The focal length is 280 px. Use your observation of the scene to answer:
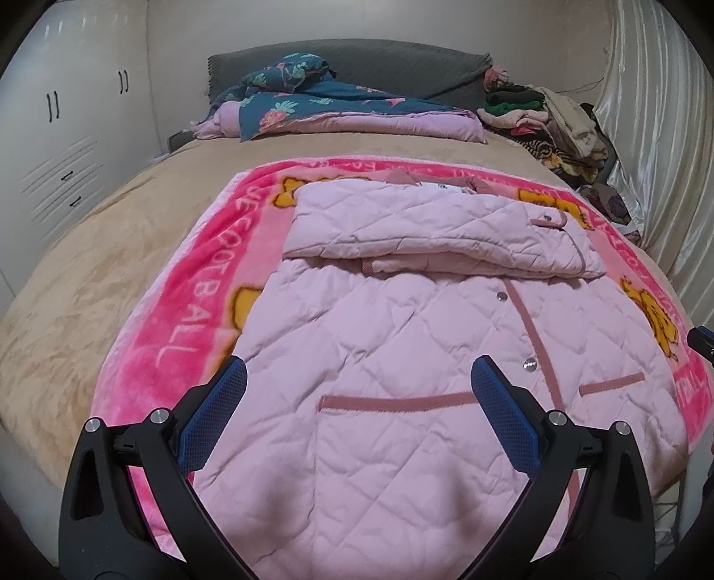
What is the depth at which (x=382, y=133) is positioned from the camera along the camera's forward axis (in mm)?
1133

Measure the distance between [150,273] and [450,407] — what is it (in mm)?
485

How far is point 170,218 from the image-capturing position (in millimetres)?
524

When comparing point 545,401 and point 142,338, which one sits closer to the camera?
point 545,401

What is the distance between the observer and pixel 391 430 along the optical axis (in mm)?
179

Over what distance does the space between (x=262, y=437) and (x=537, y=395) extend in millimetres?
233

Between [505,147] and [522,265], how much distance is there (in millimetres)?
1268

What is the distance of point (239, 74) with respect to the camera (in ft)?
4.76

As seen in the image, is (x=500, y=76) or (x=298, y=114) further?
(x=500, y=76)

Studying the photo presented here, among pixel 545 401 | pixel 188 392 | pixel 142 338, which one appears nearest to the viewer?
pixel 188 392

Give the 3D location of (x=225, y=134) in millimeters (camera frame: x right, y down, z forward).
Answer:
(-721, -823, 1227)

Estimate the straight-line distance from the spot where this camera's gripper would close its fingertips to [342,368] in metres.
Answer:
0.10

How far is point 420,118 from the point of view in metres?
1.14

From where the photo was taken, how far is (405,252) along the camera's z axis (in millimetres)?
305

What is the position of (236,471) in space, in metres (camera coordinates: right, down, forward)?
(-0.083, 0.130, 0.144)

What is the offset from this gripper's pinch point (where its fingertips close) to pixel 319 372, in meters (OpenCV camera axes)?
(-0.030, 0.038, 0.086)

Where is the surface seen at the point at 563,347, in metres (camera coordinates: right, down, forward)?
(0.225, 0.069, 0.229)

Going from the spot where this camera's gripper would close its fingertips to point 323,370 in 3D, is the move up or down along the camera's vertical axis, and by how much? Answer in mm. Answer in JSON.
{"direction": "down", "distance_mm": 37}

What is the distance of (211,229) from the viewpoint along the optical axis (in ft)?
1.43

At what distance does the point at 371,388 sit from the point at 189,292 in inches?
10.90

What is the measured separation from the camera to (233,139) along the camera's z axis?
1.18m

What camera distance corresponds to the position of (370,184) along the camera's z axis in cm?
40.9

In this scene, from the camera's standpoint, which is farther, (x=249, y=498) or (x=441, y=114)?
(x=441, y=114)

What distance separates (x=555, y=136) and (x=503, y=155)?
800 mm

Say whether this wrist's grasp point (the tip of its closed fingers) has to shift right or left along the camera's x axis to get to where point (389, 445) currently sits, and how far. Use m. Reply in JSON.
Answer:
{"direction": "right", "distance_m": 0.024}

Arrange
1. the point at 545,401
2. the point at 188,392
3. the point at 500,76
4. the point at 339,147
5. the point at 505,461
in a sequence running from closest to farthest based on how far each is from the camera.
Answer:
the point at 188,392
the point at 505,461
the point at 545,401
the point at 339,147
the point at 500,76

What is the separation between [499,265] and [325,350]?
0.24 metres
